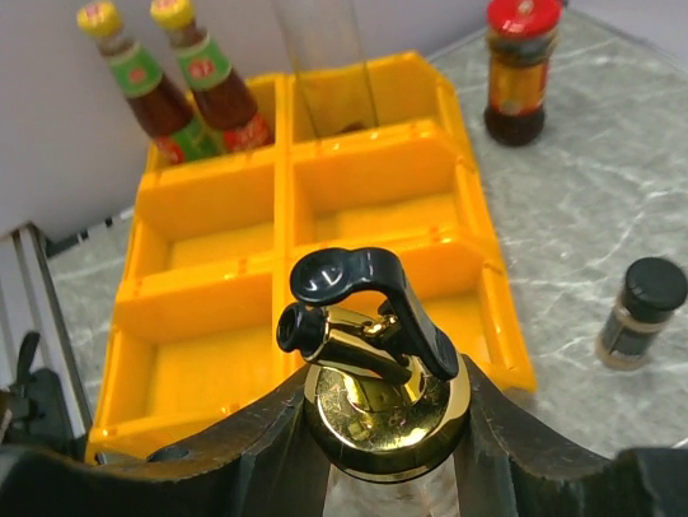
Query: Determine the physical width of the black-capped spice jar at 656,285. Answer in cm. No need to be exact. Leave out the unit.
Result: 4
Query: Say the depth of the black-capped spice jar at 656,285. Answer in cm. No need to be exact. Leave out the unit.
Result: 32
